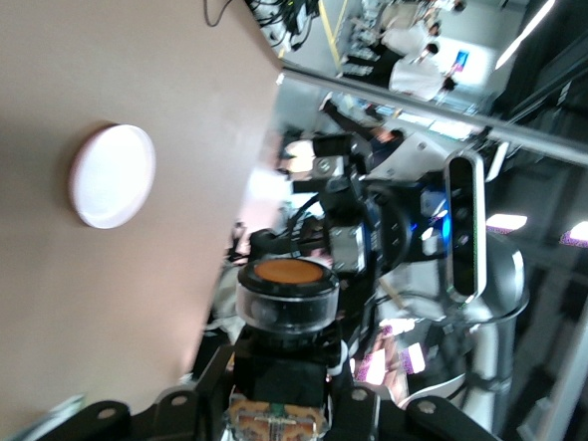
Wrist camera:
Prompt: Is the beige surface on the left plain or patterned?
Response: Plain

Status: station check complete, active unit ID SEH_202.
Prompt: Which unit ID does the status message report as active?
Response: SEH_202

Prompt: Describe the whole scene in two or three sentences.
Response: The view is tilted, with a plain beige surface holding a white round object on the left and black gripper parts along the bottom. In the middle and right are robot equipment, cables and a metal rail. People in white tops and bright ceiling lights can be seen in the background.

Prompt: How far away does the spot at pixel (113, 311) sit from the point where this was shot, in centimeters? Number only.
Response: 83.0

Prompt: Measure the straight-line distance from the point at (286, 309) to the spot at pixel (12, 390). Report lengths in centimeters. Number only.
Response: 72.4

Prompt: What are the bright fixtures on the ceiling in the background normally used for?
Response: They are used to light up the room.

